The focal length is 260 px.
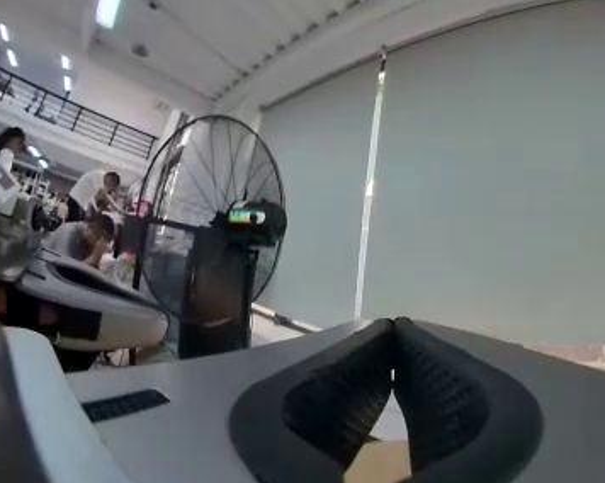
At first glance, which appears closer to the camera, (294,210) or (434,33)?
(434,33)

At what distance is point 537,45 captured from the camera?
2.709ft

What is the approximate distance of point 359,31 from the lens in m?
1.766

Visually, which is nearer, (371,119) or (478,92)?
(478,92)

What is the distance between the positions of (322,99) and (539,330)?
2530mm

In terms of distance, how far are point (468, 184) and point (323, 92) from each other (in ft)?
5.861

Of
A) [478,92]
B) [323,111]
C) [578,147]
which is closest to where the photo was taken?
[578,147]

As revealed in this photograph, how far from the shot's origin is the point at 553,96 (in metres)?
0.799

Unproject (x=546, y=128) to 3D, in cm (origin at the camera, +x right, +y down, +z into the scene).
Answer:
(124.1, -55.4, 84.6)

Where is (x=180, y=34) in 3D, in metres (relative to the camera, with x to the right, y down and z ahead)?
(-1.622, -2.271, 2.493)

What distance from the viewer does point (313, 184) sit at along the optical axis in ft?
7.164

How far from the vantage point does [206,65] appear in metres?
3.022

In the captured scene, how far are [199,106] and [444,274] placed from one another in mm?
4208

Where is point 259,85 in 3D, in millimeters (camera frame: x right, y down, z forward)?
(-633, -1859, 2907)

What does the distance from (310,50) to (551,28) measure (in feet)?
6.991

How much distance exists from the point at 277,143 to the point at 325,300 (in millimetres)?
1755

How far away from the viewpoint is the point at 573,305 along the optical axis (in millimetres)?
753

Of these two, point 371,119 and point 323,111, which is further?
point 323,111

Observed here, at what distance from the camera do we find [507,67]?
3.261ft

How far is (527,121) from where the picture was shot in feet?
3.027

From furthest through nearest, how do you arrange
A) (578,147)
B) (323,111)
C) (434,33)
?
(323,111) → (434,33) → (578,147)

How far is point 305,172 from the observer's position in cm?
230.3

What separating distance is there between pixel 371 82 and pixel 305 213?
49.71 inches
